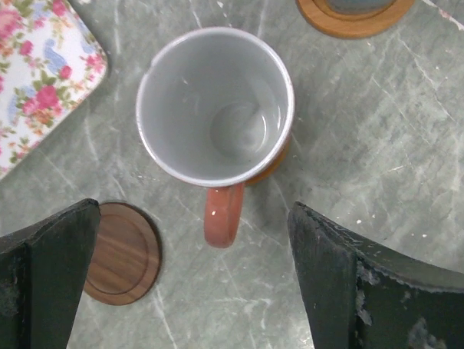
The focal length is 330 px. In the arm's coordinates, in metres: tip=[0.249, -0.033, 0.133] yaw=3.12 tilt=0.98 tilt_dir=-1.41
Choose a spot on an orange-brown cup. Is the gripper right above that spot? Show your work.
Orange-brown cup: pixel (205, 75)
Spot straight below the gripper: (212, 202)
Gap right in the picture ~ -0.007 m
Gap up in the picture ~ 0.075 m
Picture right, in the arm's axes = (cos(yaw), sin(yaw)) = (cos(3.12), sin(3.12)) = (-1.000, 0.022)
Picture up, in the arm's axes = (-sin(yaw), cos(yaw)) = (-0.022, -1.000)
Move = gap right * picture right + gap up * picture up = -0.007 * (-1.000, 0.022) + 0.075 * (-0.022, -1.000) = (0.005, -0.075) m
Target = tip + move = (0.249, -0.033) + (0.005, -0.075) = (0.254, -0.108) m
Distance to move = sqrt(0.005**2 + (-0.075)**2) = 0.075 m
Lined up (within 0.02 m)? 0.075 >= 0.02, so no
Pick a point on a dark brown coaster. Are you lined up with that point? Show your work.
Dark brown coaster: pixel (126, 260)
Spot straight below the gripper: (212, 202)
Gap right in the picture ~ -0.098 m
Gap up in the picture ~ -0.055 m
Picture right, in the arm's axes = (cos(yaw), sin(yaw)) = (cos(3.12), sin(3.12)) = (-1.000, 0.022)
Picture up, in the arm's axes = (-sin(yaw), cos(yaw)) = (-0.022, -1.000)
Move = gap right * picture right + gap up * picture up = -0.098 * (-1.000, 0.022) + (-0.055) * (-0.022, -1.000) = (0.099, 0.053) m
Target = tip + move = (0.249, -0.033) + (0.099, 0.053) = (0.348, 0.020) m
Distance to move = sqrt(0.099**2 + 0.053**2) = 0.112 m
Lined up (within 0.02 m)? 0.112 >= 0.02, so no
